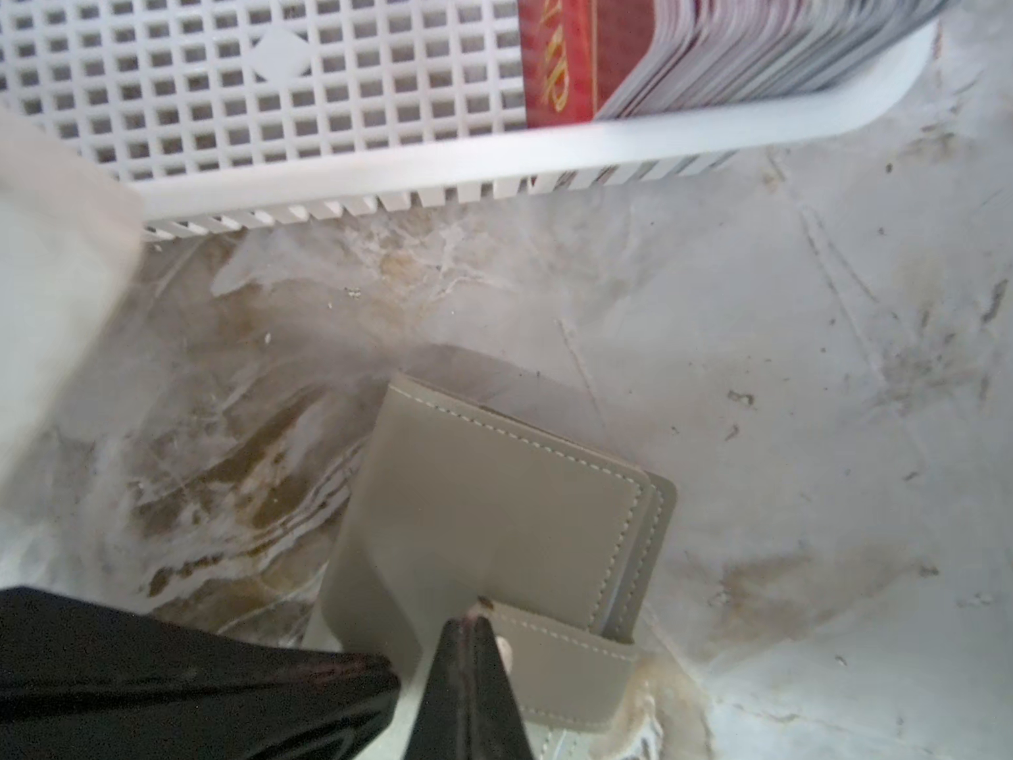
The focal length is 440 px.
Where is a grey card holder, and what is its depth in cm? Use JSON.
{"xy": [492, 514], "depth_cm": 11.0}
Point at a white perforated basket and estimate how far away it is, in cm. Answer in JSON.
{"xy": [395, 124], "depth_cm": 12.3}
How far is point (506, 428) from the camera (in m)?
0.110
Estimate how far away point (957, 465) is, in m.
0.121
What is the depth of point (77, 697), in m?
0.068
